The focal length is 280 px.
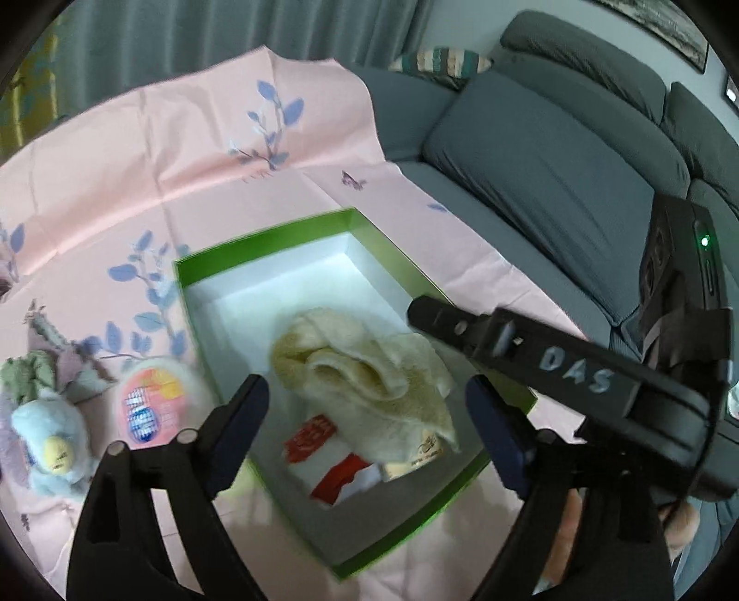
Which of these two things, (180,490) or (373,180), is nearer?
(180,490)

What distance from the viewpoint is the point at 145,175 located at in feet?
1.107

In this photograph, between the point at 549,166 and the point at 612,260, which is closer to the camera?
the point at 612,260

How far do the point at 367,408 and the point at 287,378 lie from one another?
6.5cm

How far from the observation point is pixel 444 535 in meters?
0.175

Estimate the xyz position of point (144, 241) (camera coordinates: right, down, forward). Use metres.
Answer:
(-0.323, -0.088, 0.304)

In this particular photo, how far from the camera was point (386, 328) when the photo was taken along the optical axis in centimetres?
30.4

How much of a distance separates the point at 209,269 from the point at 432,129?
0.729 metres

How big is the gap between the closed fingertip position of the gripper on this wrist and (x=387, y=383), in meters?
0.056

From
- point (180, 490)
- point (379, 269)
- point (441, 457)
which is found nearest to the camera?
point (180, 490)

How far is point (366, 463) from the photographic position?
0.187 metres

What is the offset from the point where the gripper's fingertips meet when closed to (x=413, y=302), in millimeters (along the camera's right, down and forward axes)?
(24, -35, 21)

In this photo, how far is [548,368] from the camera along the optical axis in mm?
69

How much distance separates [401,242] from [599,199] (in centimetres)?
48.5

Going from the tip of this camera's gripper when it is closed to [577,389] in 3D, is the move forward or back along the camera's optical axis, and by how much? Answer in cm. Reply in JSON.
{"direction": "back", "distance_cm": 7.0}

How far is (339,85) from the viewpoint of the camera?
1.555 feet

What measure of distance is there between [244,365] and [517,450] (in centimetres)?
23.7

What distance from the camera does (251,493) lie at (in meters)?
0.174

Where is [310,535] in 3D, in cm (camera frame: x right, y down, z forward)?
(-4.6, 17.7, 15.7)

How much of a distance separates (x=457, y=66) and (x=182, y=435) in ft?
3.446

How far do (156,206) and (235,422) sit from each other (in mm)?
456

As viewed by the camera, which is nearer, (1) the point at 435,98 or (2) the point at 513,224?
(2) the point at 513,224

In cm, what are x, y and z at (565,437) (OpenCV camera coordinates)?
(24.1, 16.6, 25.9)

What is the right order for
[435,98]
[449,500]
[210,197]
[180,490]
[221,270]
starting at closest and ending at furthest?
1. [180,490]
2. [449,500]
3. [221,270]
4. [210,197]
5. [435,98]

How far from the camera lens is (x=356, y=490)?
0.191 meters

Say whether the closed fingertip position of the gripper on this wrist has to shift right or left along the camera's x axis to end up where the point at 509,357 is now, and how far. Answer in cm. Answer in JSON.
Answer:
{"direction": "right", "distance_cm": 4.3}

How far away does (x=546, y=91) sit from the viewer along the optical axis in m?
0.495
